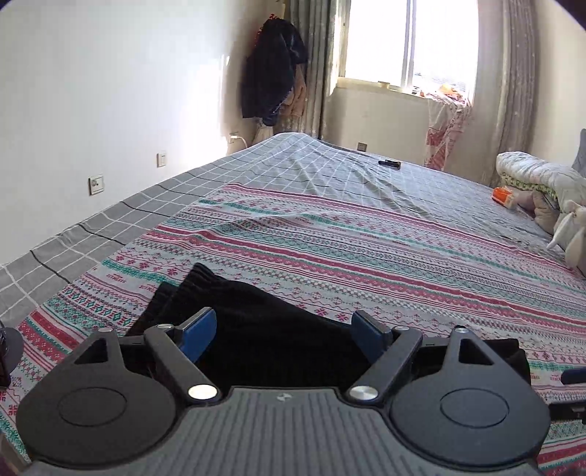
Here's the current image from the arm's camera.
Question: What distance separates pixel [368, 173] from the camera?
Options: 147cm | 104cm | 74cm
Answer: 104cm

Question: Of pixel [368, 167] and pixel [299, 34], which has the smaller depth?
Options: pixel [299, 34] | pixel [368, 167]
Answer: pixel [368, 167]

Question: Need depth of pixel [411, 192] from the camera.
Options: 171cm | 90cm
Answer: 90cm

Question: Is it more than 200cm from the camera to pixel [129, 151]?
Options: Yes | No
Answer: No

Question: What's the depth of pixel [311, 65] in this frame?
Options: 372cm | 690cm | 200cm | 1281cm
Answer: 200cm

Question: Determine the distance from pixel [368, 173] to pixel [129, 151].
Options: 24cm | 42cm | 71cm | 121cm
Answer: 121cm

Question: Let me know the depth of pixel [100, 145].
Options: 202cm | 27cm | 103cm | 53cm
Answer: 103cm

